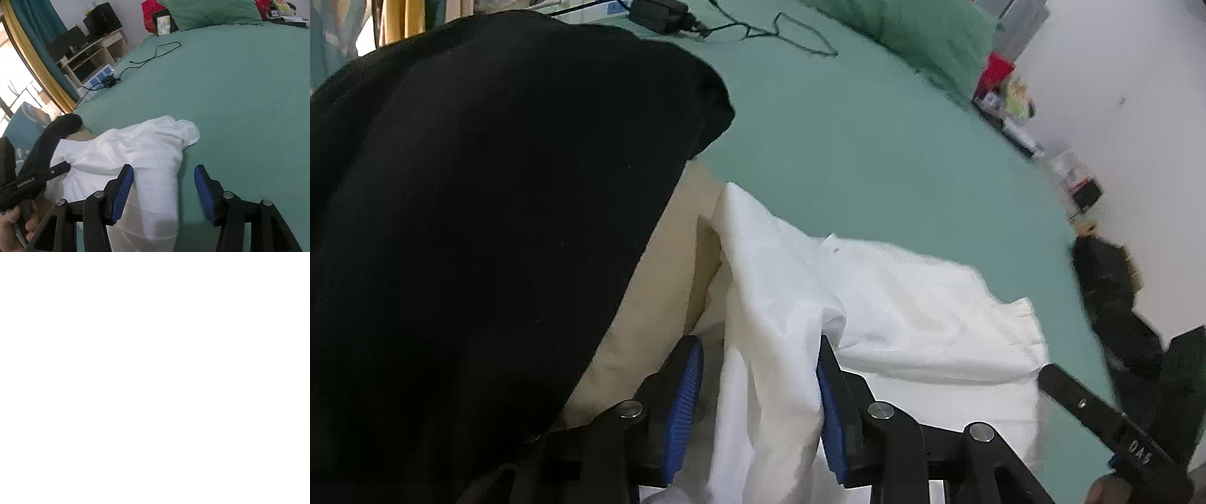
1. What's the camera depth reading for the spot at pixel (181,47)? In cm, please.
The spot at pixel (181,47) sits about 51.4 cm away.
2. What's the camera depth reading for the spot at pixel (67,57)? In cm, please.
The spot at pixel (67,57) sits about 116.6 cm away.
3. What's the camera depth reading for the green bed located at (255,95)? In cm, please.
The green bed located at (255,95) sits about 19.3 cm away.
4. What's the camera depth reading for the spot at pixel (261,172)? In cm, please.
The spot at pixel (261,172) sits about 11.8 cm away.
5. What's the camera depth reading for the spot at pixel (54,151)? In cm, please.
The spot at pixel (54,151) sits about 24.1 cm away.
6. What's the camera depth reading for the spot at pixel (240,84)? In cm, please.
The spot at pixel (240,84) sits about 22.6 cm away.
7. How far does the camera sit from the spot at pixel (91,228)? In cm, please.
4.8 cm or so.
